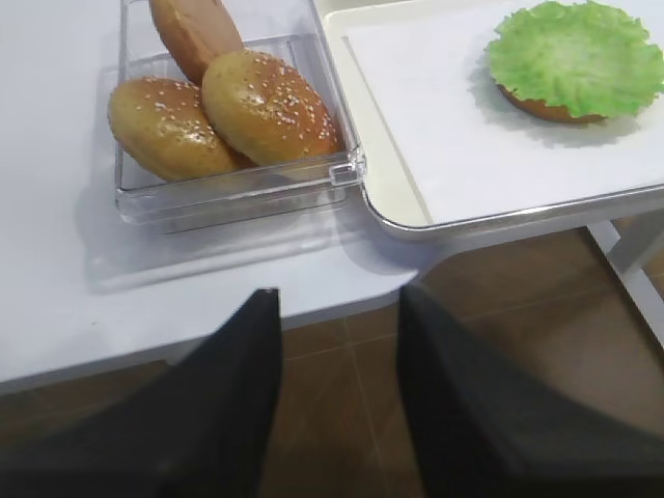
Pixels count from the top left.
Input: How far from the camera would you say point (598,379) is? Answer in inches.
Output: The depth is 40.8 inches.
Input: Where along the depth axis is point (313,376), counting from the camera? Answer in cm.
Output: About 105.7 centimeters from the camera.
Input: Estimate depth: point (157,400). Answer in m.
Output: Looks like 0.070 meters.
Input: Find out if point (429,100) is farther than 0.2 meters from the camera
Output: yes
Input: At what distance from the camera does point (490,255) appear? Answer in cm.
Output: Somewhere near 117.8 centimeters.
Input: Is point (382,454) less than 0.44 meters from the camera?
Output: no
